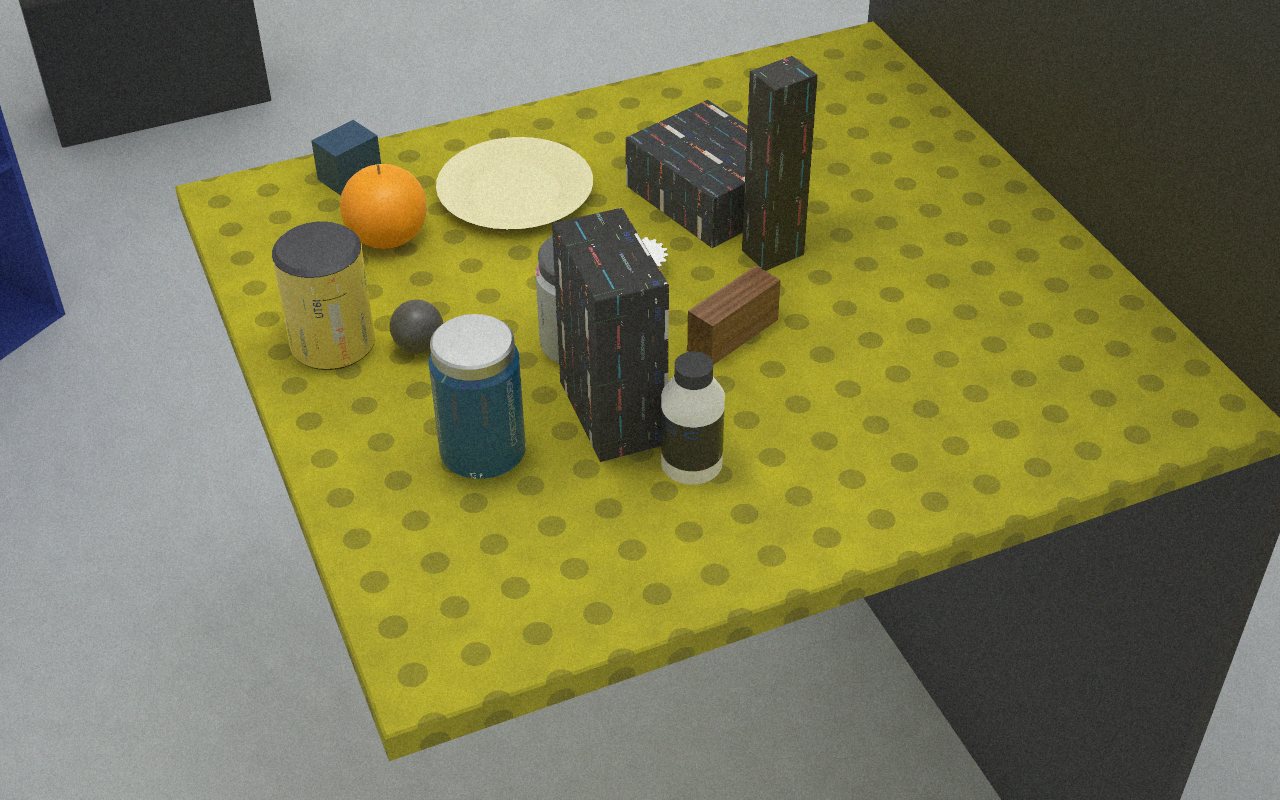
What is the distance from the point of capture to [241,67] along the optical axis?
10.581 feet

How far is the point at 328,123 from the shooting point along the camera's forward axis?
3243mm

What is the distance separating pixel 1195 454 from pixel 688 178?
20.18 inches

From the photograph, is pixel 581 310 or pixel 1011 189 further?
pixel 1011 189

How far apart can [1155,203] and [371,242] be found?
2.309 ft

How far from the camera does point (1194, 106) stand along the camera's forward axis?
4.566 ft

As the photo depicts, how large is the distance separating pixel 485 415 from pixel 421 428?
0.116m

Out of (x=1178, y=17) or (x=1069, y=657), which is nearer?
(x=1178, y=17)

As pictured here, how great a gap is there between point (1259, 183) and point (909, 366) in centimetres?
31.8

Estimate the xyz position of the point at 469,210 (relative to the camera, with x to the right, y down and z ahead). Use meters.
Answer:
(-0.162, -0.180, 1.600)

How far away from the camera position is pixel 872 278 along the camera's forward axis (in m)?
1.538

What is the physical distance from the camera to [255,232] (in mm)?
1595

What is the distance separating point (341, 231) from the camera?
4.639ft

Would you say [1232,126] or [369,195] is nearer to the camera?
[1232,126]

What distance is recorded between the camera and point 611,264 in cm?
128.3

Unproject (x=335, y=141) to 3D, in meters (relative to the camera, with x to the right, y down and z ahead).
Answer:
(-0.294, -0.249, 1.622)

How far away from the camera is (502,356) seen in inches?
50.33
